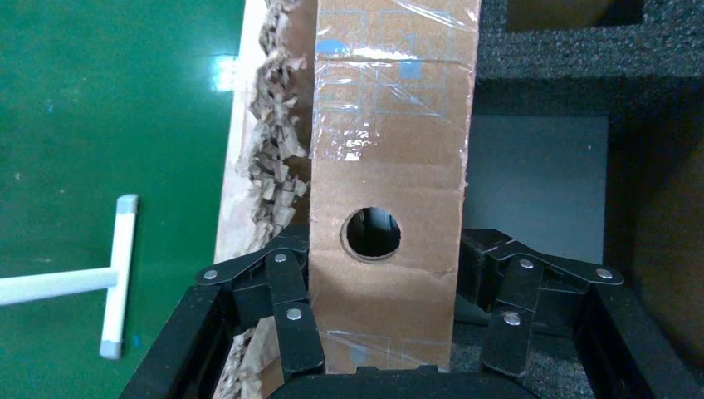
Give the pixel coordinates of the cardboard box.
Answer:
(390, 166)

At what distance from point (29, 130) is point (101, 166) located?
11.9cm

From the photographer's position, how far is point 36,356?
1.493 feet

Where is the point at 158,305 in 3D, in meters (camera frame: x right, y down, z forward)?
(-0.226, 0.118, 0.417)

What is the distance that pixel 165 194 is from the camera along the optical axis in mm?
413

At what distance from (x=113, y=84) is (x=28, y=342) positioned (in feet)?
1.131

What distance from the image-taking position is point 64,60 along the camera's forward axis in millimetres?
441

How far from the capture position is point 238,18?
39.4 centimetres

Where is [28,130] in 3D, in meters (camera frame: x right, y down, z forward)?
(-0.409, -0.093, 0.452)

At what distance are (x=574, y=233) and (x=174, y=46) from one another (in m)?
0.465

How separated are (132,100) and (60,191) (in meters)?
0.150

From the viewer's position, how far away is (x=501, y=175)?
0.345m

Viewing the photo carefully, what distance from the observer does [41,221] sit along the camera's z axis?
0.450 m

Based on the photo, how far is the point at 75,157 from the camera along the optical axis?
0.438 meters

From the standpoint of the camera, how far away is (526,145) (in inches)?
13.39
